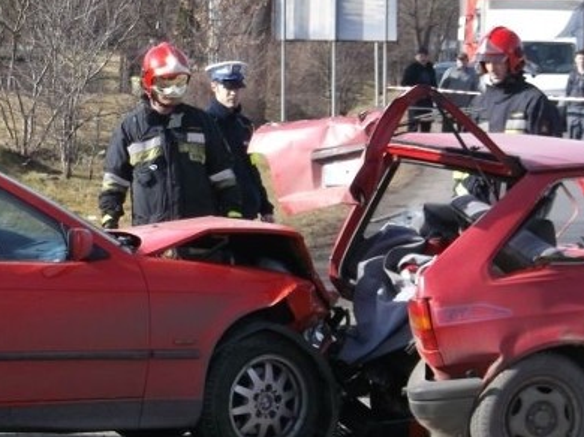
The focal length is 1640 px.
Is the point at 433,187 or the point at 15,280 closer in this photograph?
the point at 15,280

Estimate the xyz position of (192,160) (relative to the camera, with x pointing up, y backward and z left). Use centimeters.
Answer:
(32, -916, 55)

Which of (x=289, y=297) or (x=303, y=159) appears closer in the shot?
(x=289, y=297)

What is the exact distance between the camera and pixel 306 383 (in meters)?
7.71

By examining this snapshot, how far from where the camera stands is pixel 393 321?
811 centimetres

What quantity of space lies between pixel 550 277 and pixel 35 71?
15.5 m

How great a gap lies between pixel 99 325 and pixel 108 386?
0.92 ft

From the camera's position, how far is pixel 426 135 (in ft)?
28.0

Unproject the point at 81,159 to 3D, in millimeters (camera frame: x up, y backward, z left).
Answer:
(849, -23918, 3028)

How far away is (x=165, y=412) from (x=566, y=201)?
2.22 meters

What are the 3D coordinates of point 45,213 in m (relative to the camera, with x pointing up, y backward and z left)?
(0.02, -7.38, 1.09)

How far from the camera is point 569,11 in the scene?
117ft

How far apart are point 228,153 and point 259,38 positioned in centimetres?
1910

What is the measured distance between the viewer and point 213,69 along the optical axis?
10.4m

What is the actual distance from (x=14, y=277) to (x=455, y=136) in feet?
7.61

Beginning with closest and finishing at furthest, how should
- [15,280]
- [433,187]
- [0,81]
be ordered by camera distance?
[15,280] → [433,187] → [0,81]

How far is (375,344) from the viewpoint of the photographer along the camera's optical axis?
809 cm

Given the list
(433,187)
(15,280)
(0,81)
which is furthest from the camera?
(0,81)

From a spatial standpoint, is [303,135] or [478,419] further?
[303,135]

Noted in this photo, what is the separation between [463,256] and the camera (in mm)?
7392

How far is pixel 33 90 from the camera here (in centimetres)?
2243

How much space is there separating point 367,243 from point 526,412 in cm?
159

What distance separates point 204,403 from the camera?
7.53 metres
